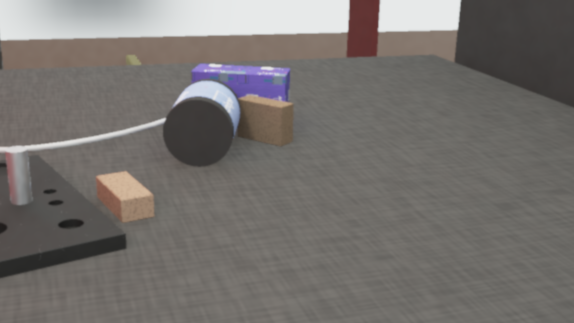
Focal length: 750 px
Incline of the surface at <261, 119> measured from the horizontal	90 deg
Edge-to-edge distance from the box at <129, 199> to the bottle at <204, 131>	78 millimetres
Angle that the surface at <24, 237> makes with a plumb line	90 deg
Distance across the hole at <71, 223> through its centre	19 millimetres
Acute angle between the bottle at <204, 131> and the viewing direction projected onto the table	1 deg
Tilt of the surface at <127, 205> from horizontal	90 deg
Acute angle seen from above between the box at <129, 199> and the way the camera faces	31 deg
